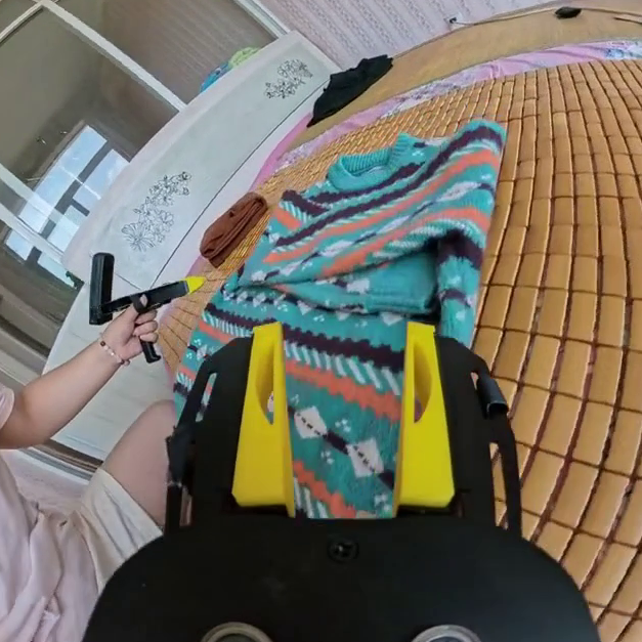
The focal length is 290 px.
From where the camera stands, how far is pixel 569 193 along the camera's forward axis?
206mm

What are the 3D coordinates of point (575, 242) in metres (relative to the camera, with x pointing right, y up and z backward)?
(0.224, 0.071, -0.185)

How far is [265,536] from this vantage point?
0.046 m

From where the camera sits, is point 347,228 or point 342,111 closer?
point 347,228

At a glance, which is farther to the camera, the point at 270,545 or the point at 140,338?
the point at 140,338

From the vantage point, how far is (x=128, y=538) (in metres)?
0.297

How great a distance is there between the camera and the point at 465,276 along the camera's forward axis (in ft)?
0.659

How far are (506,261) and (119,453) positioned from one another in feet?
2.251

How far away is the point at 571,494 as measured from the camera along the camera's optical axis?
0.114 metres

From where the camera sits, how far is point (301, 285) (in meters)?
0.392

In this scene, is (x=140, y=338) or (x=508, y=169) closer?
(x=508, y=169)

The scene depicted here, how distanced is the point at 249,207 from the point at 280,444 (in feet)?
2.829

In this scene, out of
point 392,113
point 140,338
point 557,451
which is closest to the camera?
point 557,451

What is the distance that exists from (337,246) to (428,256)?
14.2 centimetres

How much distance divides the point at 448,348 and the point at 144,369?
1.611 meters

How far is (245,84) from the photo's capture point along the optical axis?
3.921 feet

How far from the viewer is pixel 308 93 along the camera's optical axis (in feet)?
4.523

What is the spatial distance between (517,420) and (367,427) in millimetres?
120

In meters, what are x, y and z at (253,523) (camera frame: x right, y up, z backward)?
(-0.014, -0.040, -0.048)

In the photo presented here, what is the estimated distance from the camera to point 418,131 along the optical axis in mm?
489

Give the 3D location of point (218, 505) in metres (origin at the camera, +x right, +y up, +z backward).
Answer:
(-0.025, -0.043, -0.057)

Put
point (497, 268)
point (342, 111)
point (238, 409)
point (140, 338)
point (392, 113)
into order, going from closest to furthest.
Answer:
point (238, 409) → point (497, 268) → point (140, 338) → point (392, 113) → point (342, 111)

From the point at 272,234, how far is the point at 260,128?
1121mm
